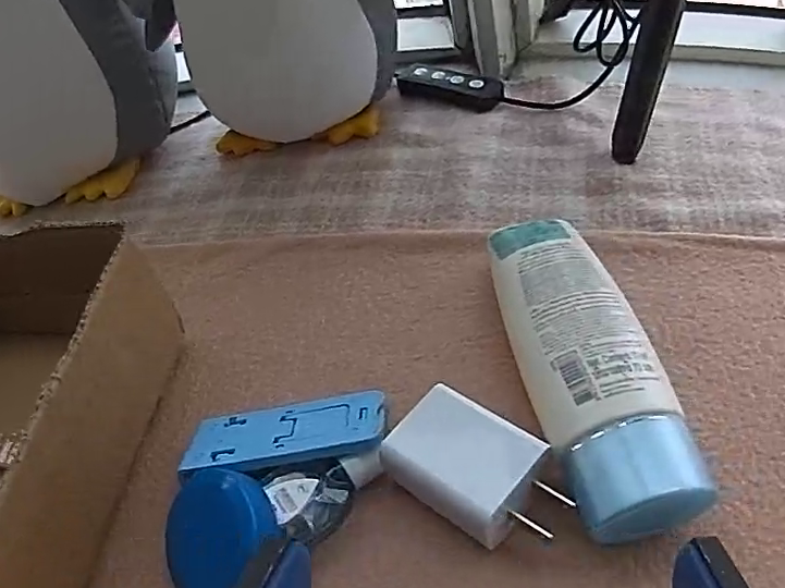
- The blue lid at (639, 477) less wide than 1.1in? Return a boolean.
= False
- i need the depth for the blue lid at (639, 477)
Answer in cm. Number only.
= 19.1
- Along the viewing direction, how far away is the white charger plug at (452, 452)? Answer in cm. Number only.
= 21.0
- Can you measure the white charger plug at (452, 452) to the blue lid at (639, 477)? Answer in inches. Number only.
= 2.3
